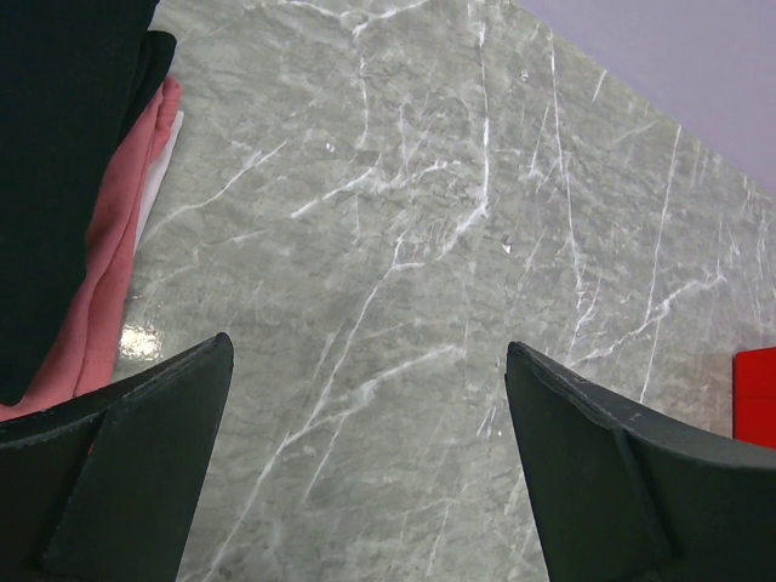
Determine the left-right offset of the black shirt at [61, 146] from the fingertips. I need it in millimeters. Roughly is fine.

left: 122 mm

How far in front of the end effector tip, along its axis, is the black shirt at [61, 146], in millimeters? Roughly is fine.

roughly 78 mm

